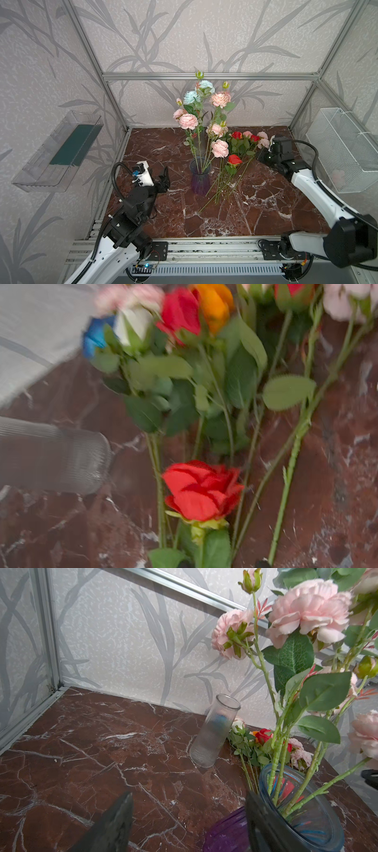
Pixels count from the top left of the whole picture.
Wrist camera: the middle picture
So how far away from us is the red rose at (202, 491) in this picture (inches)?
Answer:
9.8 in
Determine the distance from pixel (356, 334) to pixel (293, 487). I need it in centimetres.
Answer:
14.8 cm
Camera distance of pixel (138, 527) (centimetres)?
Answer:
36.5 cm
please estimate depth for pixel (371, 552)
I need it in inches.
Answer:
8.6 in
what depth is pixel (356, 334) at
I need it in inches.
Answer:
9.2 in
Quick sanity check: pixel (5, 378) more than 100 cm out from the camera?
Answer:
No
